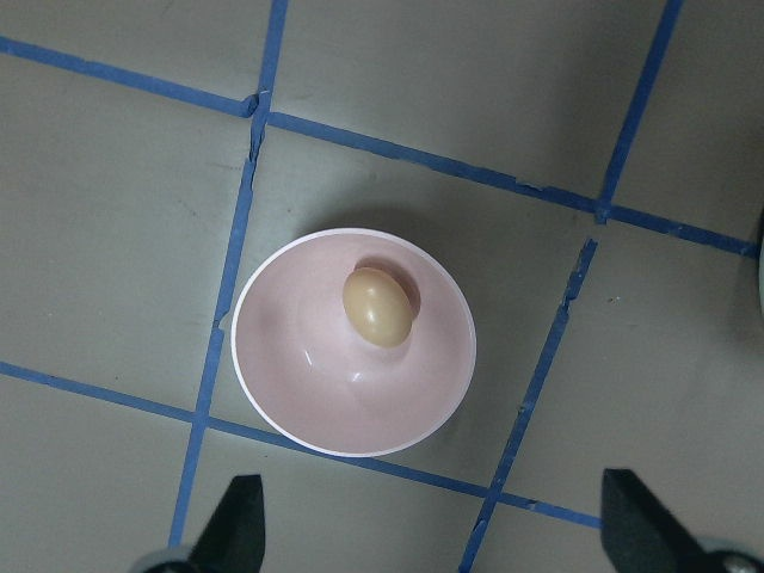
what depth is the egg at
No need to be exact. approx. 36 centimeters
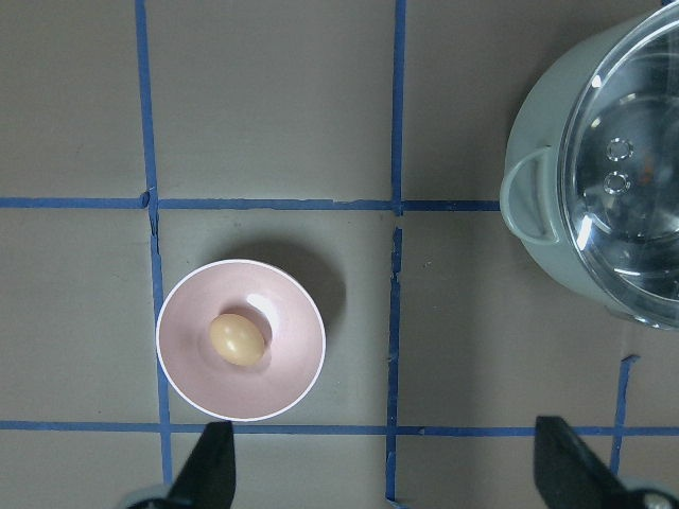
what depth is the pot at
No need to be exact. approx. 43 centimeters
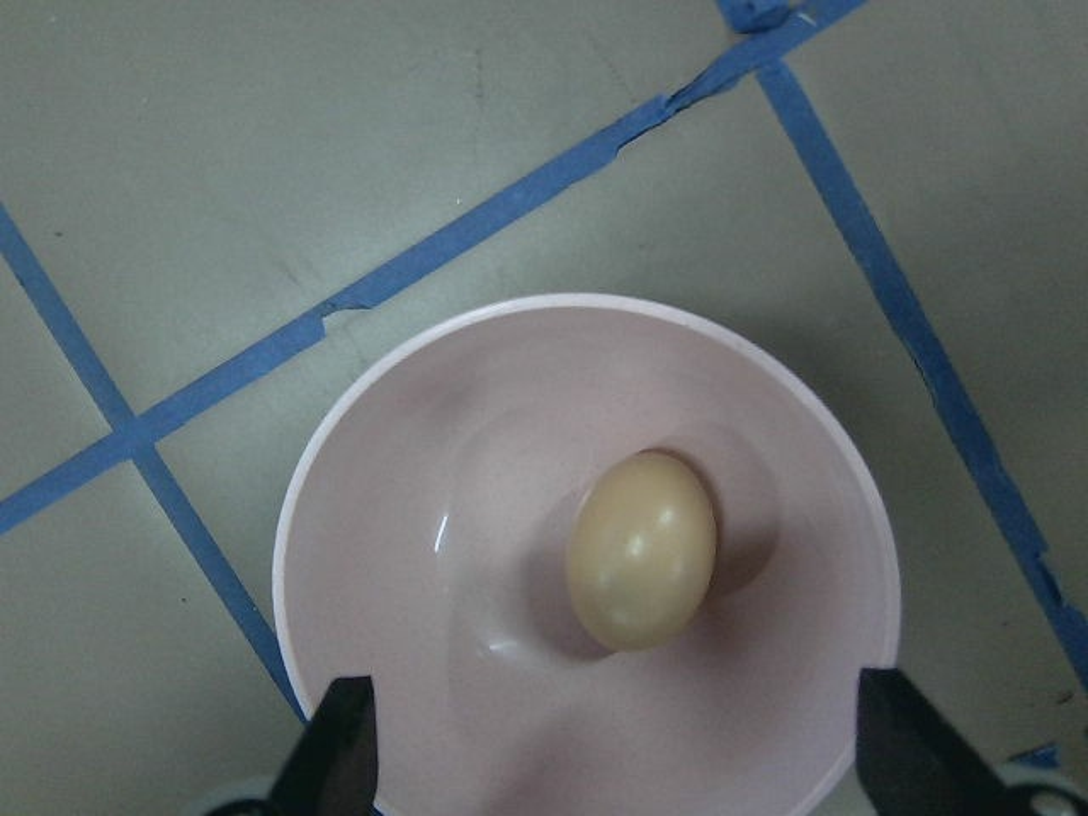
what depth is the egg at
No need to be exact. approx. 22 centimeters
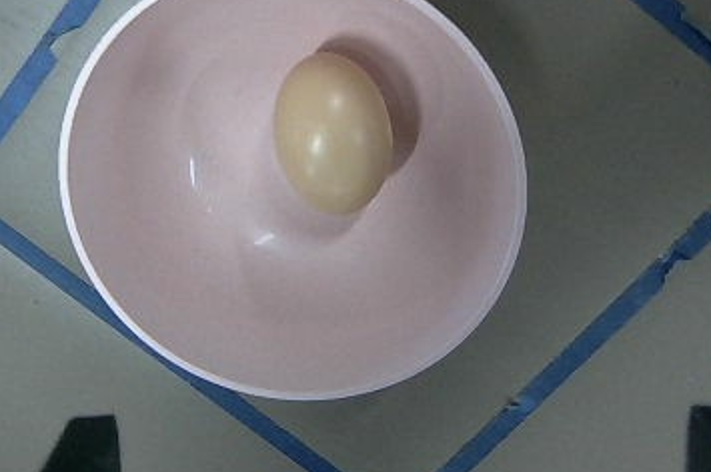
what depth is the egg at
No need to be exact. approx. 32 centimeters
